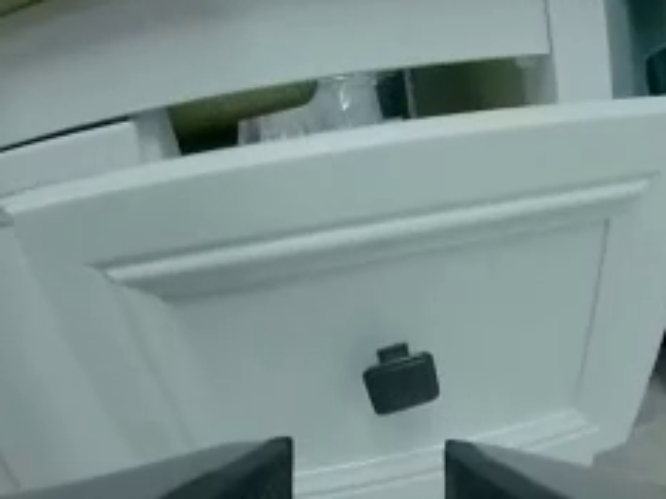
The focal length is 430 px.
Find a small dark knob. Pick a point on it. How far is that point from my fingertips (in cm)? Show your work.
Where the fingertips would meet: pixel (332, 435), depth: about 10.7 cm
Small dark knob: pixel (401, 381), depth: about 17.6 cm
Forward = object depth - fingertip depth = 17.6 - 10.7 = 6.9 cm
Right of the fingertips: about 2.5 cm
Down from the fingertips: about 0.9 cm
Distance = sqrt(forward^2 + right^2 + down^2) = sqrt(6.9^2 + 2.5^2 + 0.9^2) = 7.4 cm
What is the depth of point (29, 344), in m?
0.297
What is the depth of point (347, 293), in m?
0.166
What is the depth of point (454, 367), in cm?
19.1
